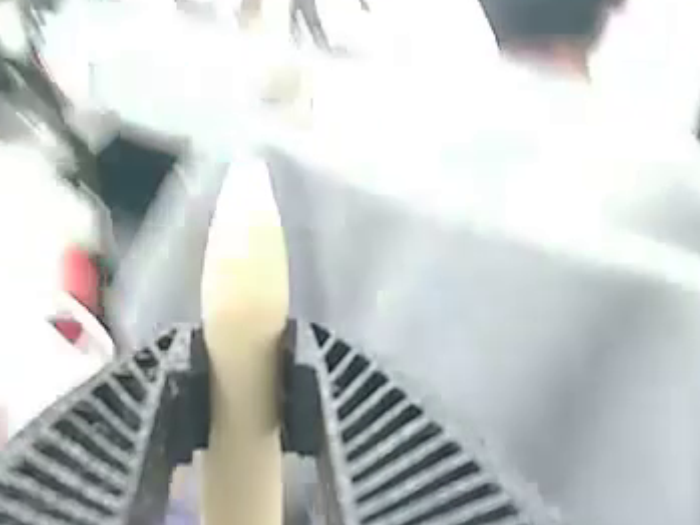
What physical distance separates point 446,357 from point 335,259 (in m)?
0.12

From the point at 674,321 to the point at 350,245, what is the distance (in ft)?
0.78

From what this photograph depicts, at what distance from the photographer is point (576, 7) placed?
3.261 ft

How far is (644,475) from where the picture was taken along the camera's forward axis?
2.047ft

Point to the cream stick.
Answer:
[241, 267]

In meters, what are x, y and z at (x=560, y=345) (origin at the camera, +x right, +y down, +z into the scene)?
(0.145, 0.057, 0.647)

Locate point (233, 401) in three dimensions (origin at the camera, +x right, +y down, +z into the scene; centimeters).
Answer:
(-1.7, 2.0, 13.6)

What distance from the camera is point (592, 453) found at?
0.64m

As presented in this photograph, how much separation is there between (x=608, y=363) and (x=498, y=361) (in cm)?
7.3

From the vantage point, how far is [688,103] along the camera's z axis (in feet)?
6.37

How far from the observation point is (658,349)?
0.63 metres

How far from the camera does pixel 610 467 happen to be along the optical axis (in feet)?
2.07

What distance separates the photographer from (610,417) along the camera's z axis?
0.64 metres

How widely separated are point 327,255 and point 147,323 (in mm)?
165

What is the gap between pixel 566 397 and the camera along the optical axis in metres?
0.65
